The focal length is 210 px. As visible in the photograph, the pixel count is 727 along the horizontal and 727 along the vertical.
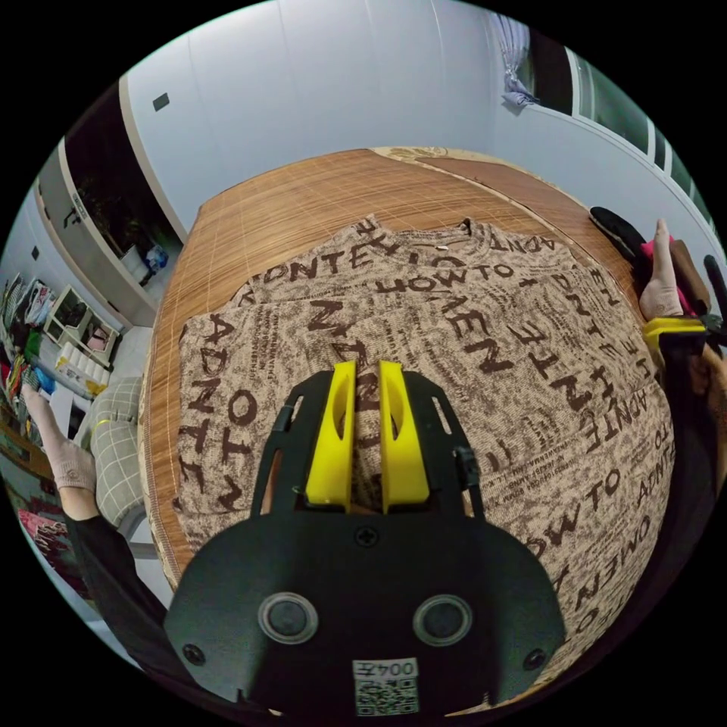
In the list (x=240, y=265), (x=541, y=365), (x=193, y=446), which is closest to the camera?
(x=193, y=446)

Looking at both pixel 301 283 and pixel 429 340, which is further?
pixel 301 283

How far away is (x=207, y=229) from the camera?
477 millimetres

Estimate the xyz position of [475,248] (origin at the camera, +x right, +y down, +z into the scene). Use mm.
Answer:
(179, -198, 293)

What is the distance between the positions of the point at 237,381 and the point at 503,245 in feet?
1.485

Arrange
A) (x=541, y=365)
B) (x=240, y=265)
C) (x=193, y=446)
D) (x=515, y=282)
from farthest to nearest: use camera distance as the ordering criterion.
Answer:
(x=240, y=265) > (x=515, y=282) > (x=541, y=365) > (x=193, y=446)

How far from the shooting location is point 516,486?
14.7 cm

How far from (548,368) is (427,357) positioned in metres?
0.149

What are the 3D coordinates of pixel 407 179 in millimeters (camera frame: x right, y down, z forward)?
(123, -579, 491)

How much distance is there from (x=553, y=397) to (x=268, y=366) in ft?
1.014

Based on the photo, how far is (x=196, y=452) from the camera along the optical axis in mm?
150

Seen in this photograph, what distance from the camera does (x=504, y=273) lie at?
0.265 meters

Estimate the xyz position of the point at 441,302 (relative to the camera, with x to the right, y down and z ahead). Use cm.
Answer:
(9.0, -8.1, 24.3)

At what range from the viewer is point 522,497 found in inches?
5.58

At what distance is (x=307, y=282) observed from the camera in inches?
11.04

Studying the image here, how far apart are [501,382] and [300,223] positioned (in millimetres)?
465

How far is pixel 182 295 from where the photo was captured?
1.030 feet

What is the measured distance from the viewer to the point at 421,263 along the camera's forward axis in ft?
0.921

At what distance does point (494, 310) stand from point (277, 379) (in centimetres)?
26.3

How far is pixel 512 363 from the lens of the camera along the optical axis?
198 mm

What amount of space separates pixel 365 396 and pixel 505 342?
6.60 inches

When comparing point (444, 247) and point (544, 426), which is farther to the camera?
point (444, 247)
